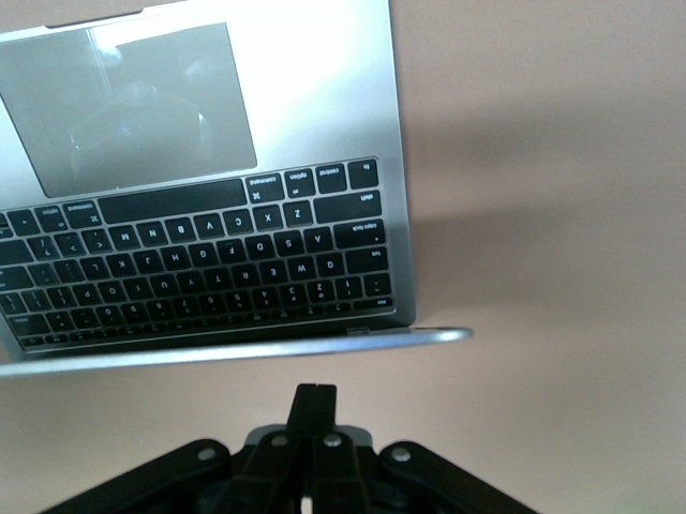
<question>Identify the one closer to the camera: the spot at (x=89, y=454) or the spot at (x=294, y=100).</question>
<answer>spot at (x=294, y=100)</answer>
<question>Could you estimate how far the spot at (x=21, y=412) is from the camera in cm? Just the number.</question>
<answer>33.8</answer>
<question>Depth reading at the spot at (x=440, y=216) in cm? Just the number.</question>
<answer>26.3</answer>
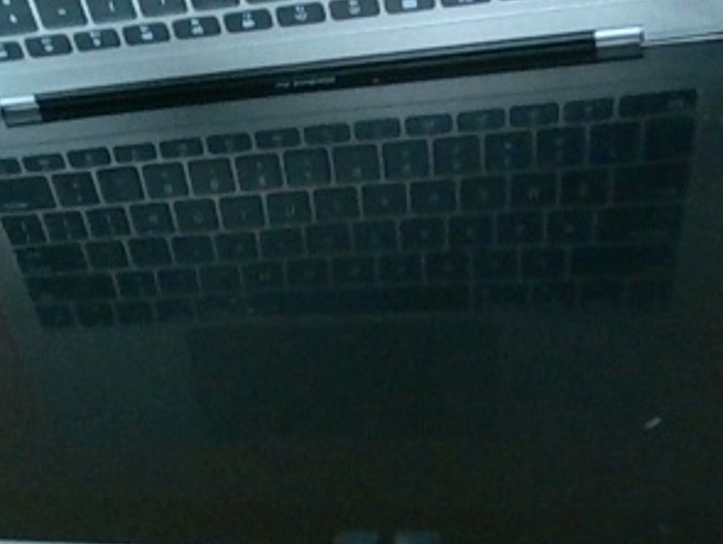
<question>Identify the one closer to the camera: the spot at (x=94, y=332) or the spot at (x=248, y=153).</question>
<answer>spot at (x=94, y=332)</answer>
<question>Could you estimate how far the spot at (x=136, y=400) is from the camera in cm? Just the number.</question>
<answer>20.9</answer>
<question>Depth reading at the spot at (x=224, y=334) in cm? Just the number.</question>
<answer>22.3</answer>
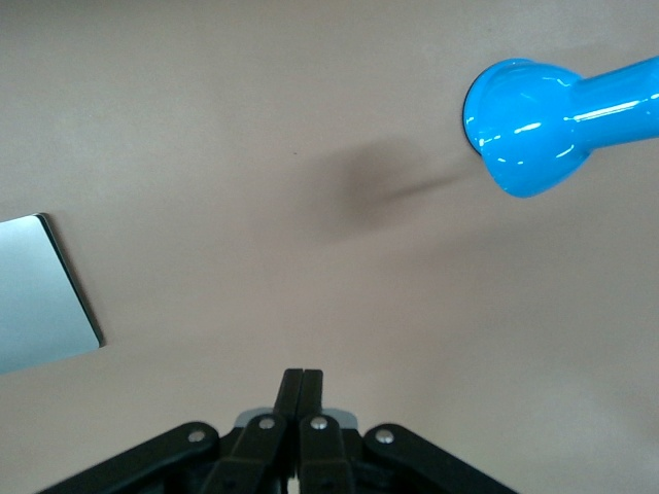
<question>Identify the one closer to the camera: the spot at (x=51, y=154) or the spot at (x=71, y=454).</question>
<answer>spot at (x=51, y=154)</answer>
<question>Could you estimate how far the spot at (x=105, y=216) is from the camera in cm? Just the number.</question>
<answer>55.2</answer>
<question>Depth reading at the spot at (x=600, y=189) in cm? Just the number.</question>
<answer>60.5</answer>
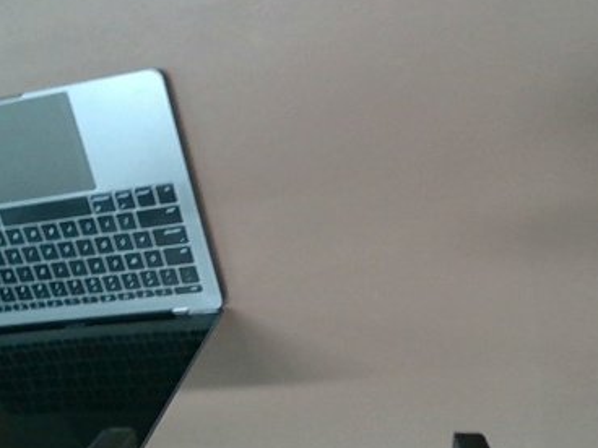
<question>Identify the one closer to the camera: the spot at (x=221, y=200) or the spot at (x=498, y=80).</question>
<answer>spot at (x=498, y=80)</answer>
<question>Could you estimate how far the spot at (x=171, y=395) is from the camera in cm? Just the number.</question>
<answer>46.2</answer>
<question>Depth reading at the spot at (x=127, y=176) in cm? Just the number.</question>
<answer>53.5</answer>
